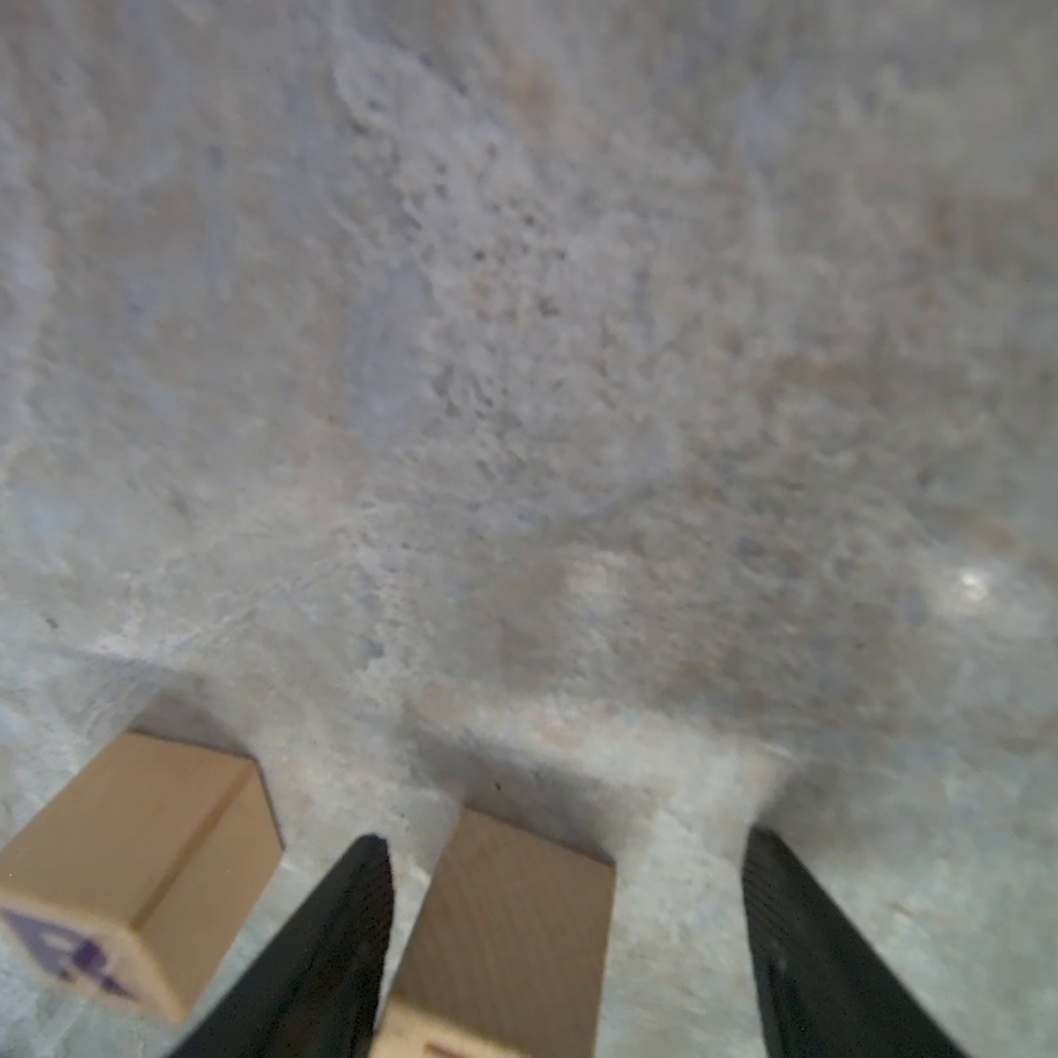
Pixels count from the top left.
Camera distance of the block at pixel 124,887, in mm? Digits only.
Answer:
91
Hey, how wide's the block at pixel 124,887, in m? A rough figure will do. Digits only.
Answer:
0.04
